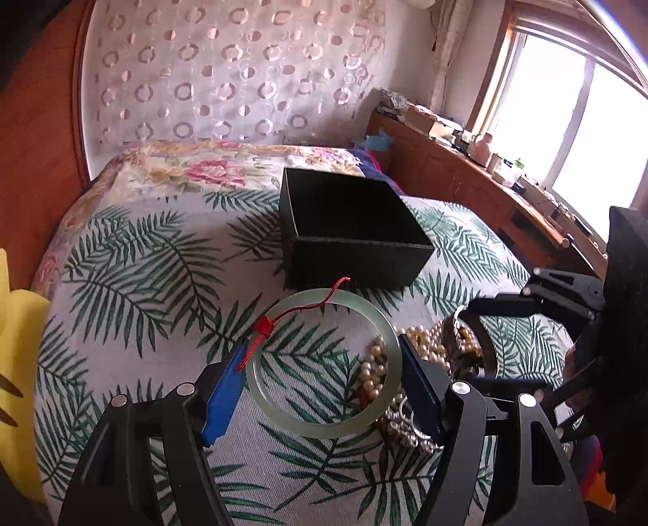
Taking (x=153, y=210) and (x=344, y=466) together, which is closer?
(x=344, y=466)

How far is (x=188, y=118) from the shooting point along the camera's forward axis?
139.5 centimetres

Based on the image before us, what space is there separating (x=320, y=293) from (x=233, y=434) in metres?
0.10

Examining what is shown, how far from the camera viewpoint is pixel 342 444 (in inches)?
5.31

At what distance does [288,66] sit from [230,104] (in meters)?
0.54

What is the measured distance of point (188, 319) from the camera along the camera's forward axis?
170 mm

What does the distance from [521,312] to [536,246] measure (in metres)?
1.23

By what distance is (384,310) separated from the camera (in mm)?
222

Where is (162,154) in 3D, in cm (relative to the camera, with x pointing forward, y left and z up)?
(91.2, 77.9, 58.7)

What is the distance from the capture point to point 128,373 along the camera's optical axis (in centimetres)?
12.6

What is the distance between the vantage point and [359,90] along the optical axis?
5.481 feet

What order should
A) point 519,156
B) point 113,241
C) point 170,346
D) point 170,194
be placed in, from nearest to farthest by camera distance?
point 170,346
point 113,241
point 170,194
point 519,156

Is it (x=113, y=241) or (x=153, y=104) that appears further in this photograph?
(x=153, y=104)

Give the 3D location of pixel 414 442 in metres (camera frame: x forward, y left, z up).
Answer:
(0.130, -0.060, -0.110)

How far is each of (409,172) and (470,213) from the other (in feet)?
4.63

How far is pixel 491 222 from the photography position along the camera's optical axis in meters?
1.15

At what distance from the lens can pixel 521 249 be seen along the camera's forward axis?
1008mm
